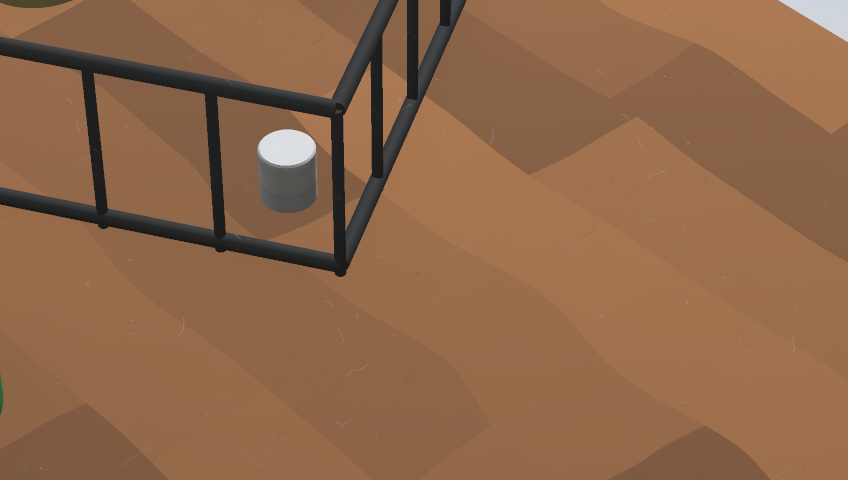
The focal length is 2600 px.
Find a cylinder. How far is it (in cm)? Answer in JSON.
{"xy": [287, 171], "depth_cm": 103.8}
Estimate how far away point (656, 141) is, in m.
1.088
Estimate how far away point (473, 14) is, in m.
1.150
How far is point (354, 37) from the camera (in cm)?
113.7
